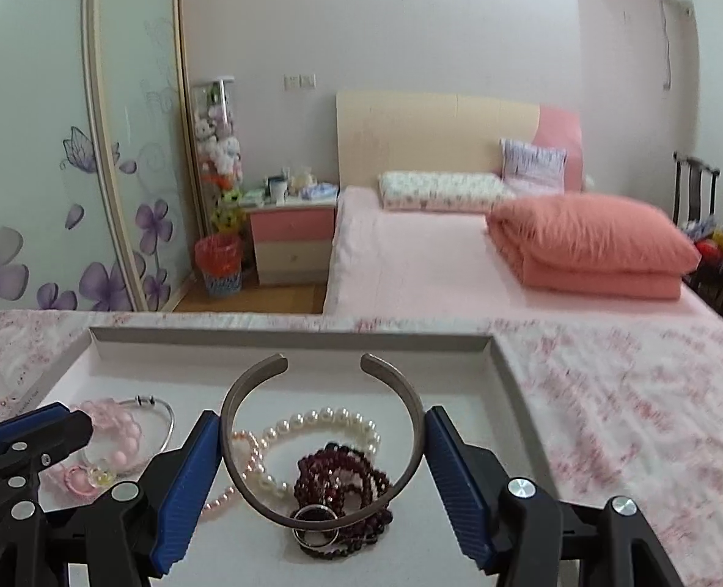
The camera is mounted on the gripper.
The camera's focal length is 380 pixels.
Now determine: the floral cloth located at (631, 411) or pixel (414, 200), which is farther from the camera? Reply in plain English. Answer: The more distant is pixel (414, 200).
Quick one: depth of pixel (117, 420) in centimetres? Reply in plain English. Answer: Roughly 20.1 cm.
Which sits further from the lens, pixel (252, 512) or pixel (249, 259)? Reply in plain English. Answer: Pixel (249, 259) is more distant.
What's the depth to pixel (18, 386) in centimetres? Reply in plain English. Answer: Approximately 23.1 cm.
Where along the depth axis is pixel (282, 299), counting from the camera in centimetres? Reply in plain English. Answer: 192.2 cm.
what depth is pixel (165, 297) at
Use centimetres. Reply in plain English. Answer: I'd say 177.4 cm.
